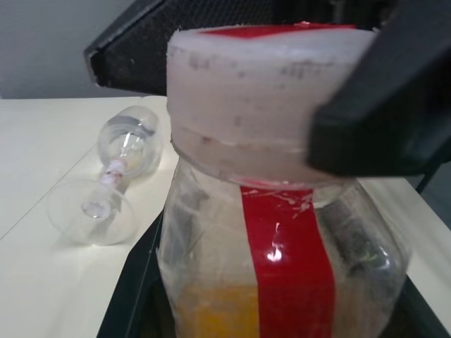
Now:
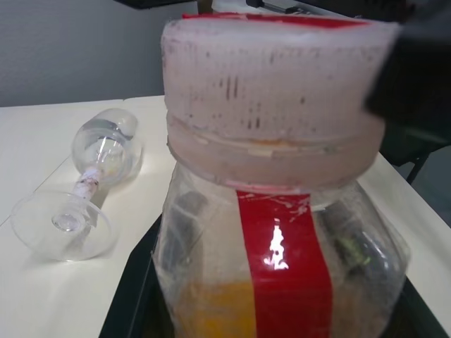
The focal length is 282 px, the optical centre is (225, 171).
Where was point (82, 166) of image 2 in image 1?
[107, 159]
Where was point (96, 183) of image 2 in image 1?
[121, 175]
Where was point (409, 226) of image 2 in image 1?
[415, 231]
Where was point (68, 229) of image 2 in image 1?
[95, 216]
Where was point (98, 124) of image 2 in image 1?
[122, 120]
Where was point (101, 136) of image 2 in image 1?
[125, 131]
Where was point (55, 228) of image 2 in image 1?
[83, 214]
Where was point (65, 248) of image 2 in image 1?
[91, 233]
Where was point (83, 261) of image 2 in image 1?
[107, 246]
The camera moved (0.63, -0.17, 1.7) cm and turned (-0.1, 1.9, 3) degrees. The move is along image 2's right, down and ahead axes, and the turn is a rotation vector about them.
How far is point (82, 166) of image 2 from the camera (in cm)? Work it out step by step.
In image 1: (107, 159)
Lens distortion: small
Without the rotation = (107, 159) rotated by (0.1, -1.9, -3) degrees = (95, 165)
Parallax in x = 95 - 82 = 13 px
Pixels from centre = 95 - 225 = -130 px
Depth = (focal length × move right - pixels from centre × move ahead) / parallax = (282 × 0.63 - (-130) × 1.7) / 13 = (177.66 - (-221)) / 13 = 398.66 / 13 = 30.7 cm
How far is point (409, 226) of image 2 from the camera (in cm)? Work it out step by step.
In image 1: (415, 231)
Lens distortion: small
Without the rotation = (415, 231) rotated by (0.1, -1.9, -3) degrees = (404, 220)
Parallax in y = 220 - 226 = -6 px, too small to triangulate
Depth by eye ≈ 23.8 cm
